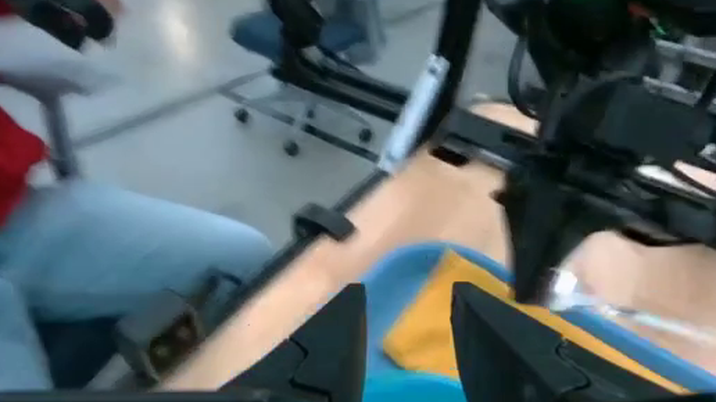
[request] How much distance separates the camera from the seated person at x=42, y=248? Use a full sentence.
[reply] The image puts the seated person at x=42, y=248 at a depth of 44.1 cm.
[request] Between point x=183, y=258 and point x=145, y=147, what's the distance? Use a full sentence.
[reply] The vector from point x=183, y=258 to point x=145, y=147 has a length of 176.2 cm.
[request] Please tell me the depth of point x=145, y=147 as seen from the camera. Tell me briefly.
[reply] The range from the camera to point x=145, y=147 is 199.3 cm.
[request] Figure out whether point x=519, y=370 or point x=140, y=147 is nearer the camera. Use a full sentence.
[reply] Looking at point x=140, y=147 and point x=519, y=370, what sits nearer the lens is point x=519, y=370.
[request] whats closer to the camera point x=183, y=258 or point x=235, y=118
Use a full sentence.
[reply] Comparing how far point x=183, y=258 and point x=235, y=118 are from the camera, the nearer is point x=183, y=258.
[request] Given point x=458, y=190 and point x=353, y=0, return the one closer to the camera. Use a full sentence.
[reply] Between point x=353, y=0 and point x=458, y=190, the nearer to the camera turns out to be point x=458, y=190.
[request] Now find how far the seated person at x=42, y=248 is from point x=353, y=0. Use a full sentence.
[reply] Measured point to point, point x=353, y=0 and the seated person at x=42, y=248 are 158.5 cm apart.
